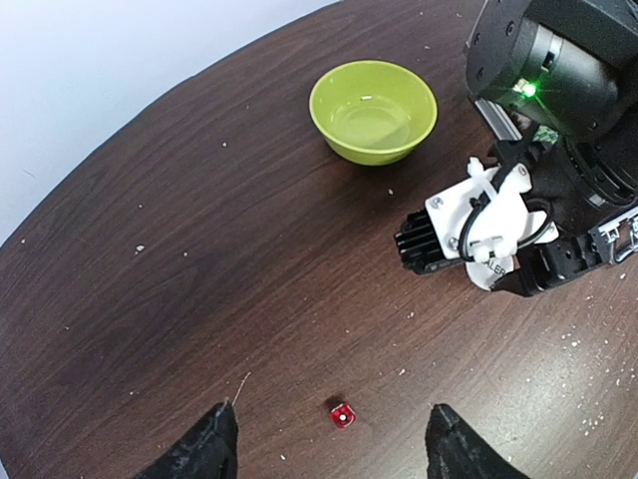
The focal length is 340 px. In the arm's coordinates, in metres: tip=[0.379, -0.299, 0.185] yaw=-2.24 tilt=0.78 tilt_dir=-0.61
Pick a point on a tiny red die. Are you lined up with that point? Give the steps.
Tiny red die: pixel (342, 414)
Where the gripper would land, going straight down: (342, 389)
Error right in the image ≈ 0.001 m
Error up in the image ≈ -0.020 m
Image right, in the arm's axes = (cos(yaw), sin(yaw)) = (cos(-2.24), sin(-2.24)) = (-0.620, -0.784)
Image up, in the arm's axes = (-sin(yaw), cos(yaw)) = (0.784, -0.620)
Move = error right × image right + error up × image up = 0.001 × (-0.620, -0.784) + (-0.020) × (0.784, -0.620) = (-0.016, 0.012) m
Goal = tip + move = (0.379, -0.299) + (-0.016, 0.012) = (0.363, -0.287) m
Distance to move = √((-0.016)² + 0.012²) = 0.02000 m
Lined up (within 0.02 m)? 0.02000 ≥ 0.02, so no
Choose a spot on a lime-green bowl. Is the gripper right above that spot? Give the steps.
Lime-green bowl: pixel (373, 110)
Where the gripper would land, going straight down: (342, 389)
Error right in the image ≈ 0.035 m
Error up in the image ≈ 0.261 m
Image right, in the arm's axes = (cos(yaw), sin(yaw)) = (cos(-2.24), sin(-2.24)) = (-0.620, -0.784)
Image up, in the arm's axes = (-sin(yaw), cos(yaw)) = (0.784, -0.620)
Move = error right × image right + error up × image up = 0.035 × (-0.620, -0.784) + 0.261 × (0.784, -0.620) = (0.183, -0.189) m
Goal = tip + move = (0.379, -0.299) + (0.183, -0.189) = (0.562, -0.488) m
Distance to move = √(0.183² + (-0.189)²) = 0.263 m
Lined up (within 0.02 m)? 0.263 ≥ 0.02, so no
